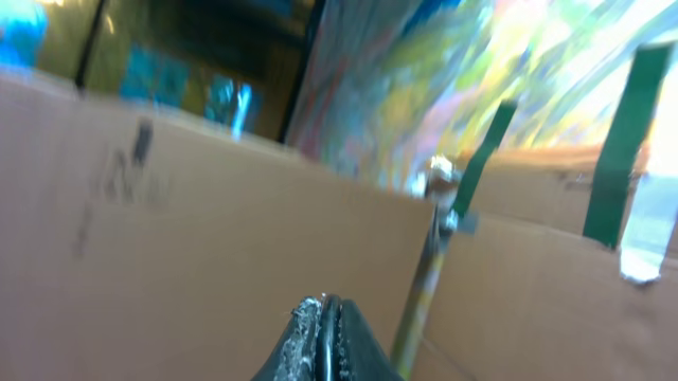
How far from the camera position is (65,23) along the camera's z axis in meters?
1.99

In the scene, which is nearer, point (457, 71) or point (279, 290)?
point (279, 290)

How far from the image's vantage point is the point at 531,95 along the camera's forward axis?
2.165 feet

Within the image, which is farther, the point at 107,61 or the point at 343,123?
the point at 107,61

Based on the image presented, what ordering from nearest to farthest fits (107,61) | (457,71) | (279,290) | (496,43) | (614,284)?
(614,284), (279,290), (496,43), (457,71), (107,61)

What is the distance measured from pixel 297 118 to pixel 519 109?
6.310 feet

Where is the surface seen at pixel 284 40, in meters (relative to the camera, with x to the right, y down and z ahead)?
(-0.382, -1.098, 2.539)

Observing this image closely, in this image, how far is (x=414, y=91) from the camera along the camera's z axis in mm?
1080

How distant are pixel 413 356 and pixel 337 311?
0.80 m

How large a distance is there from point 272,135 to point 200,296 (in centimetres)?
210.8

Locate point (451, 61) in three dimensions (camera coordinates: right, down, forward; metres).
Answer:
(0.316, -0.346, 0.933)

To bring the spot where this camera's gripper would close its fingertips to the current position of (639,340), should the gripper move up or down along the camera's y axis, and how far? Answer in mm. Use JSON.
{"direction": "down", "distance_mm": 156}

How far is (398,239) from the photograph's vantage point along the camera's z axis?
715mm

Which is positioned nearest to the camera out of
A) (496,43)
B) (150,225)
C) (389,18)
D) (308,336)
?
(308,336)

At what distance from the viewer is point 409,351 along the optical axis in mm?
781

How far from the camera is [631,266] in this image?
44.9 centimetres

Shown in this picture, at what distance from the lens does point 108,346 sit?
21.69 inches

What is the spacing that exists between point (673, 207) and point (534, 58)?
0.38 meters

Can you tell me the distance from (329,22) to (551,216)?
201.6 centimetres

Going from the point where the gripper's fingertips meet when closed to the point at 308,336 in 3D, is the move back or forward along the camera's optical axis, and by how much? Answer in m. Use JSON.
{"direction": "back", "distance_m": 0.025}

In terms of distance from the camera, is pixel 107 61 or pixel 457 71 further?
pixel 107 61

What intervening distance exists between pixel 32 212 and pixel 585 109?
867 mm

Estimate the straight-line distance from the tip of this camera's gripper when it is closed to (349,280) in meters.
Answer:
0.61

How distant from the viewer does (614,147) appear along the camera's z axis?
19.27 inches

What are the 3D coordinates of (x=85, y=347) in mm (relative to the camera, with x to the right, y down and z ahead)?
(-397, 252, 539)

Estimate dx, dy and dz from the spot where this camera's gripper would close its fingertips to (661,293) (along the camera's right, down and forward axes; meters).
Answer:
(0.400, 0.094, 0.325)

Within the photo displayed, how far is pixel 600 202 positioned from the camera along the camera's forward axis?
497mm
